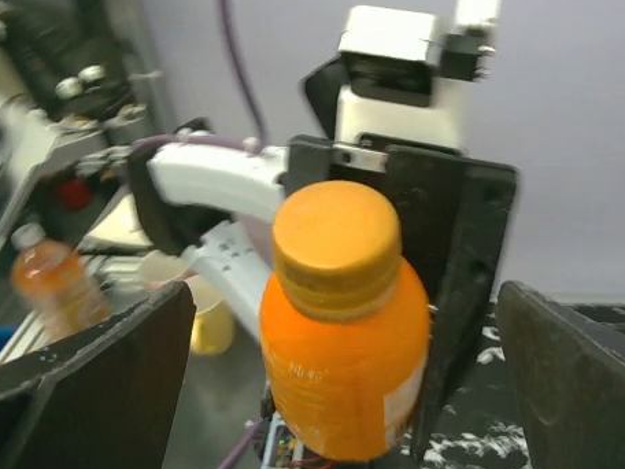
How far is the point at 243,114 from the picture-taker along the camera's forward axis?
764 millimetres

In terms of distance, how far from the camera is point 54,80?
130.1 cm

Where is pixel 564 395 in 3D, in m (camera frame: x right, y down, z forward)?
(0.048, 0.030, 0.099)

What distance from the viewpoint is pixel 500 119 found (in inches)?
27.91

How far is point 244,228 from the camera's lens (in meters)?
0.590

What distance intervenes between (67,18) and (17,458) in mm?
585

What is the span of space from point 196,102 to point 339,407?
0.649 meters

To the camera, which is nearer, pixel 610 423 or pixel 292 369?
pixel 610 423

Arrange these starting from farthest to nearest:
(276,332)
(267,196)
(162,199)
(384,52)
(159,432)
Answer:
1. (162,199)
2. (267,196)
3. (384,52)
4. (276,332)
5. (159,432)

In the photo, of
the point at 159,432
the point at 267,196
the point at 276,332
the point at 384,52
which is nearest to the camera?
the point at 159,432

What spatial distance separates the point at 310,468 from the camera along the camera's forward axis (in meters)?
0.652

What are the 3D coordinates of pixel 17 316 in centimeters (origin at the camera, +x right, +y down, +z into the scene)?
(-111.3, 30.7, 209.6)

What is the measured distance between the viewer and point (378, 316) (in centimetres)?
16.9

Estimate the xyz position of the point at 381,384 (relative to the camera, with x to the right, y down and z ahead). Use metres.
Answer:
(0.023, 0.050, 0.180)

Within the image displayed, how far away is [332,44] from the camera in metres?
0.685

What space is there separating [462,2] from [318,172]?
97mm

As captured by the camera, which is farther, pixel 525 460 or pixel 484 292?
pixel 525 460

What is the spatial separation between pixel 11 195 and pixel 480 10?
0.499m

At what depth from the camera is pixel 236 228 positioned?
22.86 inches

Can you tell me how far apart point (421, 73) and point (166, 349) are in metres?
0.148

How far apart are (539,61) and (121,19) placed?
0.531m

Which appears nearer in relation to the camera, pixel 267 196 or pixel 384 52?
pixel 384 52

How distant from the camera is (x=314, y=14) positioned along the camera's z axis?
2.183 ft
